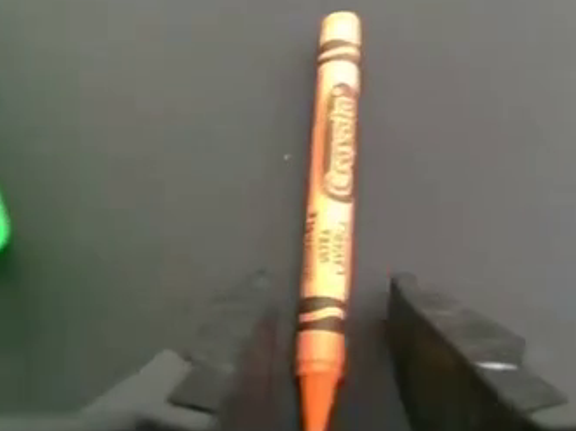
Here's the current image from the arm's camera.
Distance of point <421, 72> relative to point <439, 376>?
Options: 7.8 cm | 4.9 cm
7.8 cm
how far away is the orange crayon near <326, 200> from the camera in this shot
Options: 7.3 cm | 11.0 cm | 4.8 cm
11.0 cm
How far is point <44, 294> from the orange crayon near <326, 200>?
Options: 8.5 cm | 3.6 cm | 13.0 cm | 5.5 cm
5.5 cm
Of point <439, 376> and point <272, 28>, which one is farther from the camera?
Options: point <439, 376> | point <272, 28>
point <272, 28>
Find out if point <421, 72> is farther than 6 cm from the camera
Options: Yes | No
Yes
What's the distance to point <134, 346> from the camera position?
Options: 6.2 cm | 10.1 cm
10.1 cm
